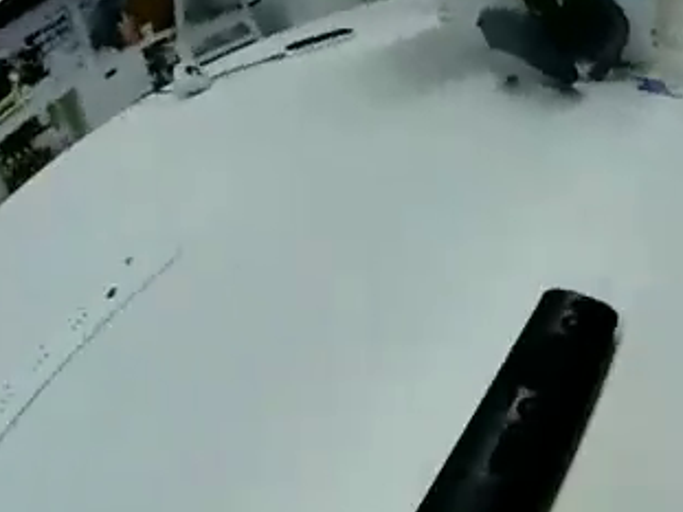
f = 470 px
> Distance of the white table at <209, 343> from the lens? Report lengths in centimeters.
24.8 centimeters.
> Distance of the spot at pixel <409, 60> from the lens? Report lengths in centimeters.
55.5 centimeters.
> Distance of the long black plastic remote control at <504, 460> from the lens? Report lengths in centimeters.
14.2 centimeters.
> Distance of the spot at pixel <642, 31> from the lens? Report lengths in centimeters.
40.3 centimeters.
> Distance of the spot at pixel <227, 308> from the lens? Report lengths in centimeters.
26.6 centimeters.
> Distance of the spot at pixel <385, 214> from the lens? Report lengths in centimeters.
29.7 centimeters.
